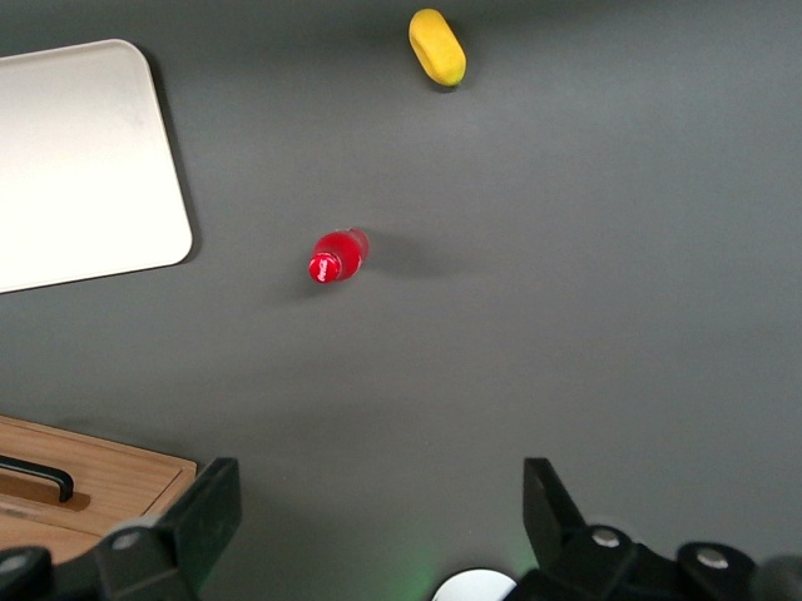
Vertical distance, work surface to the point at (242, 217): 0 millimetres.
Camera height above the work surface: 621 millimetres.
